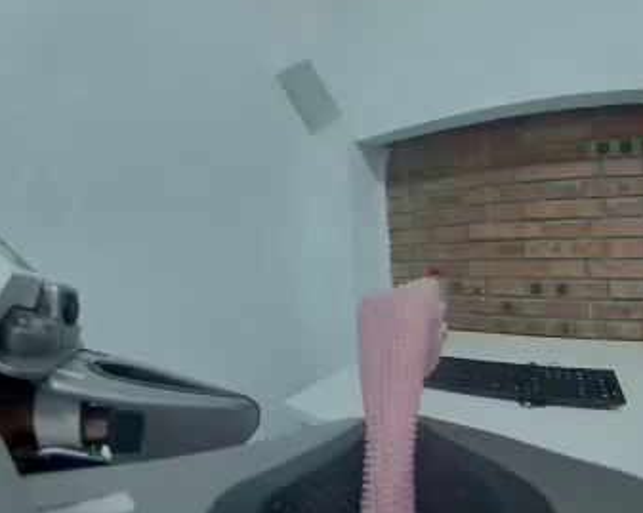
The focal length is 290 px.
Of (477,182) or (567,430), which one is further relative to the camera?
(477,182)

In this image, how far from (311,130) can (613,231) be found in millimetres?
1020

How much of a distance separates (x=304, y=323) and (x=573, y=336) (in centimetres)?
84.3

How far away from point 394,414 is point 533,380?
1.703 feet

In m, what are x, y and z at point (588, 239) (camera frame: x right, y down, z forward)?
(0.729, -0.063, 0.582)

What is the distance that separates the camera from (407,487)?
7.0 centimetres

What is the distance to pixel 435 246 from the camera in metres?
0.918

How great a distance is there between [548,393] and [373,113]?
918mm

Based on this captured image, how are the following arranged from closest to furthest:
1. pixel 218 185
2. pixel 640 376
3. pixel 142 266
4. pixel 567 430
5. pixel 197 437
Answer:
pixel 197 437, pixel 567 430, pixel 640 376, pixel 142 266, pixel 218 185

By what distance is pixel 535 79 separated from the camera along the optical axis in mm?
550

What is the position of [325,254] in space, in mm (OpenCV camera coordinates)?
(12, -7, 983)

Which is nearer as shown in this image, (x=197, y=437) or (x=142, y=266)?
(x=197, y=437)

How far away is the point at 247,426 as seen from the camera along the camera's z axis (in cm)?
13.9

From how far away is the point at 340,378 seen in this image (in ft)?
2.035

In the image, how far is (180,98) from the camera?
2.336 feet

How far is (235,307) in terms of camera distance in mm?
791

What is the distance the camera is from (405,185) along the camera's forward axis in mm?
997
